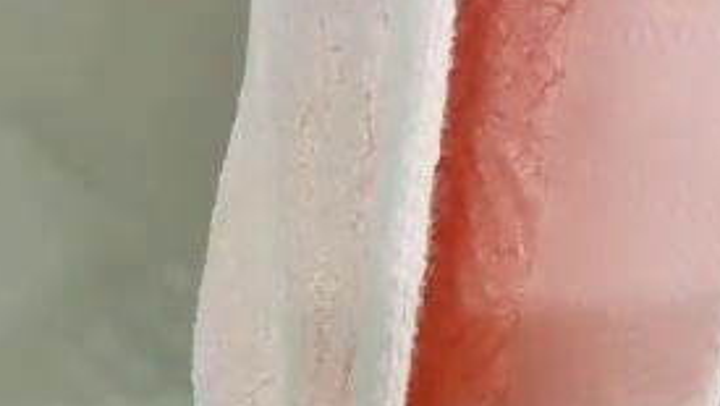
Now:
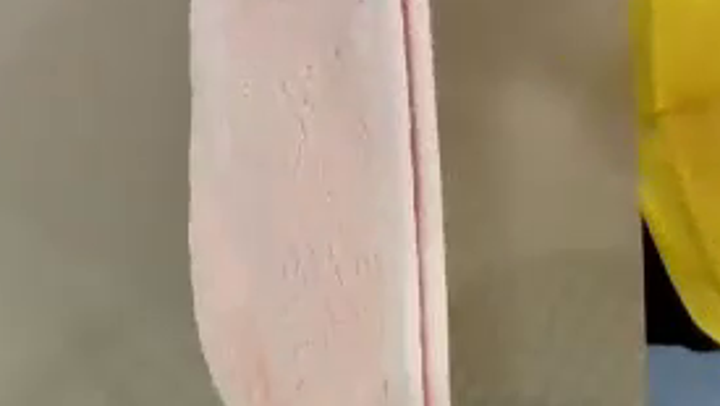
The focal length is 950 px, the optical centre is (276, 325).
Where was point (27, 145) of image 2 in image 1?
[74, 30]
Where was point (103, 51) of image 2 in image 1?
out of view
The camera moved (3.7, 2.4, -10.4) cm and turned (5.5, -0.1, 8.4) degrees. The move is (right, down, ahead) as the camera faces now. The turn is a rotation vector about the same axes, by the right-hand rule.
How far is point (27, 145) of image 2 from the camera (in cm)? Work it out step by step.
Same point in image 1: (74, 30)
Lens distortion: too large to triangulate
Depth by eye ≈ 56.8 cm
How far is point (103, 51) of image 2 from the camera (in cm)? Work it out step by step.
Same point in image 1: out of view, so can't triangulate
Depth by eye ≈ 57.3 cm
